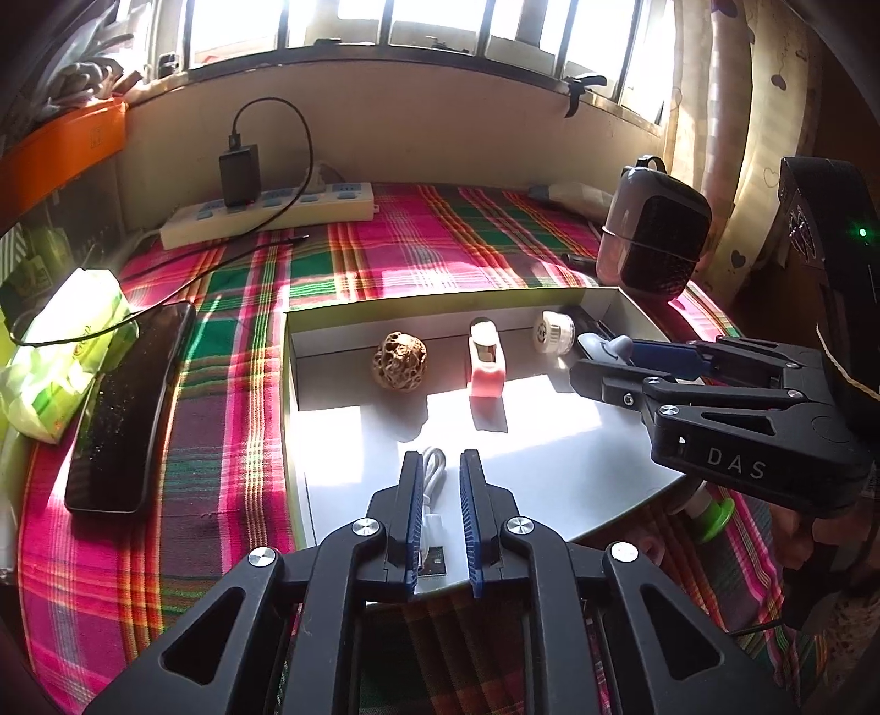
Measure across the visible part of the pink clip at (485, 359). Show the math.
Physical size: about 1.9 cm
Edge pixels: (469, 359), (504, 359)
Apparent size = 504 - 469 = 35 px
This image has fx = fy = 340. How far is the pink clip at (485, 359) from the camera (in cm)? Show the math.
Depth = focal length * physical size / apparent size = 340 * 1.9 / 35 = 18.5 cm
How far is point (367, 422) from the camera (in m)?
0.167
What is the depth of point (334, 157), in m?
0.386
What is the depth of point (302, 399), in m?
0.171
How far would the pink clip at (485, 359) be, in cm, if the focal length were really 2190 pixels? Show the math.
Depth = focal length * physical size / apparent size = 2190 * 1.9 / 35 = 118.9 cm
